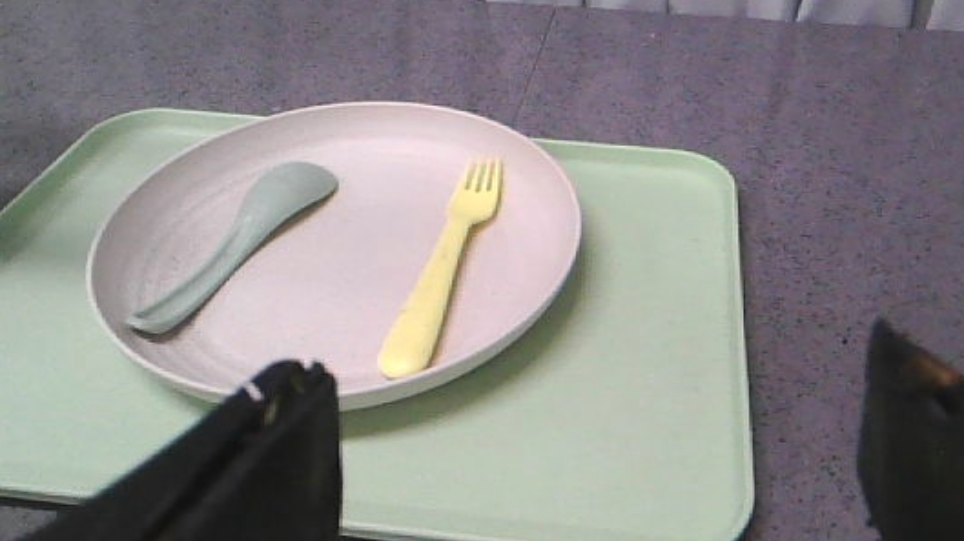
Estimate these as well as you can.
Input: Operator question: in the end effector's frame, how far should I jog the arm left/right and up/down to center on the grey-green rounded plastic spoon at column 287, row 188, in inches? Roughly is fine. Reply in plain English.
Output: The in-plane displacement from the gripper axis to the grey-green rounded plastic spoon at column 287, row 188 amounts to 6 inches left and 4 inches down.
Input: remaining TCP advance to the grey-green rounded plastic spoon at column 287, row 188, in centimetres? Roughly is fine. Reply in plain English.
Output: Moving straight along its axis, the tool tip reaches the level of the grey-green rounded plastic spoon at column 287, row 188 after 34 centimetres.
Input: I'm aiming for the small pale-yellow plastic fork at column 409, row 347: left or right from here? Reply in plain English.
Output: With respect to the fingers, the small pale-yellow plastic fork at column 409, row 347 is located on the left.
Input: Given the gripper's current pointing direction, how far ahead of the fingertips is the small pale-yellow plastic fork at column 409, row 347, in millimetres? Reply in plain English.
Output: To be level with the small pale-yellow plastic fork at column 409, row 347, the gripper must still advance 238 millimetres.
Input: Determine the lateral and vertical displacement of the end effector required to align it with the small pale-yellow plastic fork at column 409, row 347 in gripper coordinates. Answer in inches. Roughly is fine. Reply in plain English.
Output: In the end effector's frame, pointing the fingers straight at the small pale-yellow plastic fork at column 409, row 347 calls for a shift of 3 inches left and 5 inches down.
